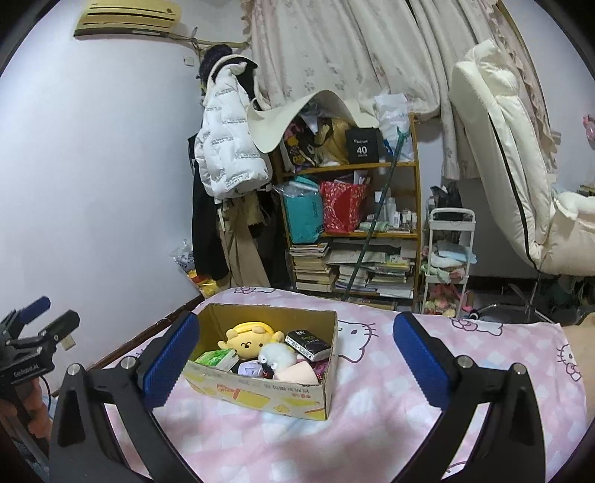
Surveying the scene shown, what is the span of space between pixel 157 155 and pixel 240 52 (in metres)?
0.900

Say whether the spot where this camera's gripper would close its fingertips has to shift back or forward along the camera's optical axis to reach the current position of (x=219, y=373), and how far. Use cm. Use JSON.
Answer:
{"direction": "forward", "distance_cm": 13.1}

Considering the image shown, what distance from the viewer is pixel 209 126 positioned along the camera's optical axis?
0.867m

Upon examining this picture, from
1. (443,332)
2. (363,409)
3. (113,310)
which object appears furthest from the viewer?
(113,310)

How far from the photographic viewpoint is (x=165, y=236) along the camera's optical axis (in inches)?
47.07

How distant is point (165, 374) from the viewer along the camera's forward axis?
0.219ft

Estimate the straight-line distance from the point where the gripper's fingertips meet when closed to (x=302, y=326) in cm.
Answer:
26.3

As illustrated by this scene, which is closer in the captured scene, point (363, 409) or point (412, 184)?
point (363, 409)

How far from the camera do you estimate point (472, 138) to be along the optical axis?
0.698 m

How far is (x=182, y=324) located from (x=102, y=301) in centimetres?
127.9

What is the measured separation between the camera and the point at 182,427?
0.830ft

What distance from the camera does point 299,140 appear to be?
1.021 meters

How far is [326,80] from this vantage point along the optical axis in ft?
3.592

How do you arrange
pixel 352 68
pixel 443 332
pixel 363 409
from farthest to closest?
pixel 352 68 > pixel 443 332 > pixel 363 409

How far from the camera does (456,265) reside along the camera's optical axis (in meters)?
0.774

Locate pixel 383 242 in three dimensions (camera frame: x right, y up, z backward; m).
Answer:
(0.437, 0.022, -1.096)

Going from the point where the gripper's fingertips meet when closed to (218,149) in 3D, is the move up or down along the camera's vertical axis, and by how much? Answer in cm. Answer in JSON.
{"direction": "up", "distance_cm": 44.2}

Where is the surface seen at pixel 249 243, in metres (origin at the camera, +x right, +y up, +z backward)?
(-0.254, 0.018, -1.238)

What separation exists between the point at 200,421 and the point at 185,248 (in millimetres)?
1143

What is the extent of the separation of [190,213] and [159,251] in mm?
313

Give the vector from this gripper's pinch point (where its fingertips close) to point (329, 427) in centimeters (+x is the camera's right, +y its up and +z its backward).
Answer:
(4.7, -22.5, -12.5)

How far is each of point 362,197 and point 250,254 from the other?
2.174 ft

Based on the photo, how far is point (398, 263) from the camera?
1053 mm

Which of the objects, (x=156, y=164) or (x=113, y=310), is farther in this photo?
(x=156, y=164)

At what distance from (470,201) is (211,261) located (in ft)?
4.733

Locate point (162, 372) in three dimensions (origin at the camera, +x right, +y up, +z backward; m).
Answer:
(-0.049, -0.046, -0.065)

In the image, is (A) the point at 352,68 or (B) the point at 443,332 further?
(A) the point at 352,68
